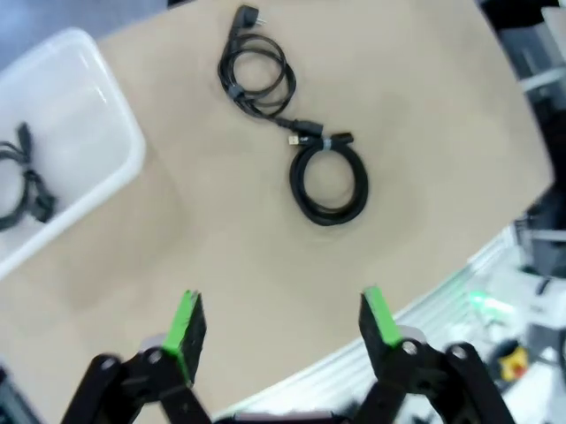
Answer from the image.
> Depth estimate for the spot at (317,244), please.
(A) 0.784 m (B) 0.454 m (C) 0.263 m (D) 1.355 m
B
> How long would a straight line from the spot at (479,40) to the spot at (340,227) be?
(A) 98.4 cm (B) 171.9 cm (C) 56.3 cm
C
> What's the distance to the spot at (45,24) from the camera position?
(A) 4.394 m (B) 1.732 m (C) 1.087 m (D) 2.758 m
C
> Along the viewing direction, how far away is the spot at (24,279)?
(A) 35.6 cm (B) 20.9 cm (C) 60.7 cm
A
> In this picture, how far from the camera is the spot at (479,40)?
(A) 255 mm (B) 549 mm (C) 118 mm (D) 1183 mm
B
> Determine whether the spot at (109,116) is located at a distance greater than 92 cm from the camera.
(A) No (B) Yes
A
